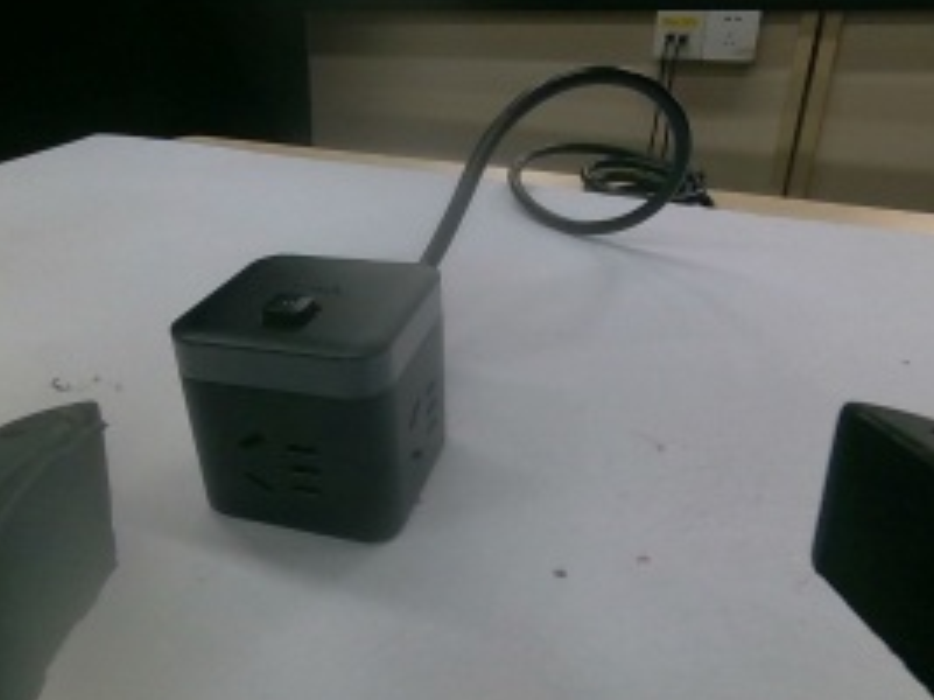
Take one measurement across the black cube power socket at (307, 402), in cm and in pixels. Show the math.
True span ~ 7.8 cm
Endpoints: (307, 257), (307, 530)
Span in the image = 530 - 257 = 273 px
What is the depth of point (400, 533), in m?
0.207
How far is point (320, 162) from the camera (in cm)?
53.2
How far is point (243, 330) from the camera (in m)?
0.187
